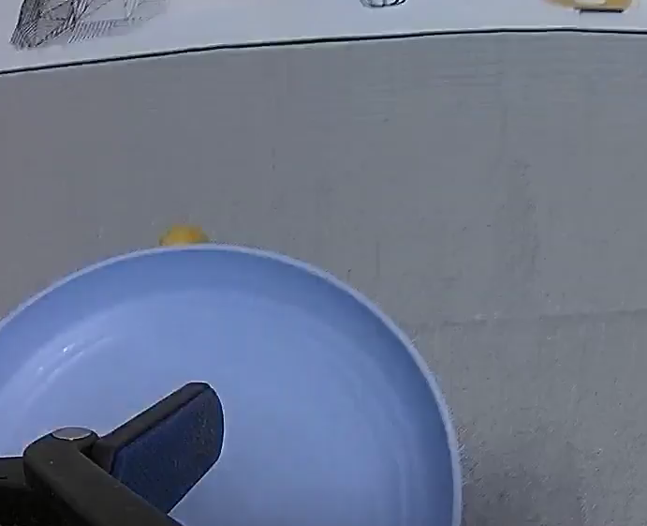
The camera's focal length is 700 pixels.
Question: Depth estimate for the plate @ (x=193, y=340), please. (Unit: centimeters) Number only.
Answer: 27.6

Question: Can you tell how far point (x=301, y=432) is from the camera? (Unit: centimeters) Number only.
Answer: 24.7

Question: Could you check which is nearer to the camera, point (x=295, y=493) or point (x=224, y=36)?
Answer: point (x=295, y=493)

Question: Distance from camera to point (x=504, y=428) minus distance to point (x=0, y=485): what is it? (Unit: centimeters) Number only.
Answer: 15.4

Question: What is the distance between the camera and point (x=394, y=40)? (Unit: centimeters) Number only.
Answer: 40.8

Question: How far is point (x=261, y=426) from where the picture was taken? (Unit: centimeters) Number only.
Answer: 25.1

